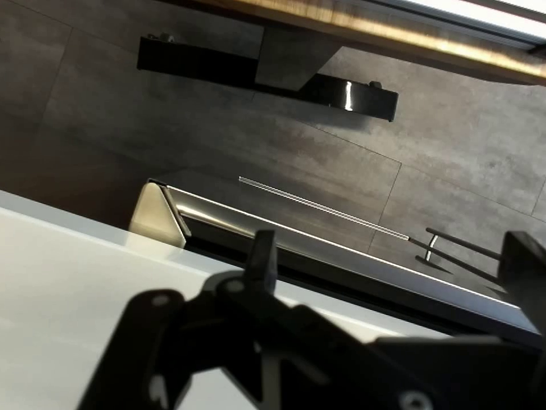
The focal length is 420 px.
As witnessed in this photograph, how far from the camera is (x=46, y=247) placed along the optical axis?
27.7 centimetres

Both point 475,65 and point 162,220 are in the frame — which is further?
point 475,65

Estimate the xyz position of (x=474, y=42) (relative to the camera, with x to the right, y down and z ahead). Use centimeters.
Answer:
(19.5, -15.8, 39.0)

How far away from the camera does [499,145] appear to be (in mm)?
1153

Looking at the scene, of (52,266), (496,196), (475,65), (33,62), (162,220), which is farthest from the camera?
(496,196)

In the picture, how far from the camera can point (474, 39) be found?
1.277 ft

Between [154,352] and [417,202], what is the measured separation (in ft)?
3.777

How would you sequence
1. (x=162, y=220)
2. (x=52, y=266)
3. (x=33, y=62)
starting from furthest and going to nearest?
(x=33, y=62), (x=162, y=220), (x=52, y=266)

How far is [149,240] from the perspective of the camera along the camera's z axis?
30.5cm

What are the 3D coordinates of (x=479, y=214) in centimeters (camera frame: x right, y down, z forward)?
(60.7, 2.9, 117.9)

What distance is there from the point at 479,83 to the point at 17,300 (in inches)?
46.70

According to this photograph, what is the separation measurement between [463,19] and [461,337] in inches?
11.28

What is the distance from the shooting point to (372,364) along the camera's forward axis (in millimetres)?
76

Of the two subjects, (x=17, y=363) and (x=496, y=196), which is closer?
(x=17, y=363)

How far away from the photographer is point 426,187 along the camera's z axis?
1152mm

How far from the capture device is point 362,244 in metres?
1.158

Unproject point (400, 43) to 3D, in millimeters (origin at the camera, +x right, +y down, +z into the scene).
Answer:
(123, -156, 395)

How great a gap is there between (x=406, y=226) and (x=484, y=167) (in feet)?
0.939

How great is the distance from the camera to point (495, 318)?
368 mm

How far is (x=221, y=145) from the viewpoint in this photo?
3.573 ft

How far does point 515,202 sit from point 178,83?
3.280 ft

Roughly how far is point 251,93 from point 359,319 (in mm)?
859

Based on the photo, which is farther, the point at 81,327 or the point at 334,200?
the point at 334,200
